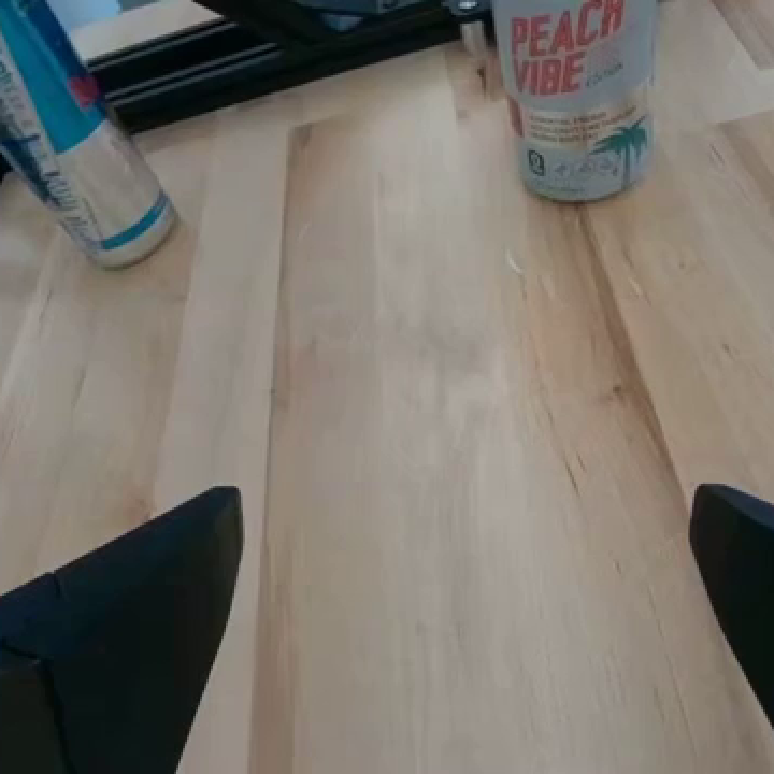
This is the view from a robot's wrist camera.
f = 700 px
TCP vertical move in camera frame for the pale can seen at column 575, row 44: up
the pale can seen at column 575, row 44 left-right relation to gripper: right
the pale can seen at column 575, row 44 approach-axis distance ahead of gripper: 7 inches
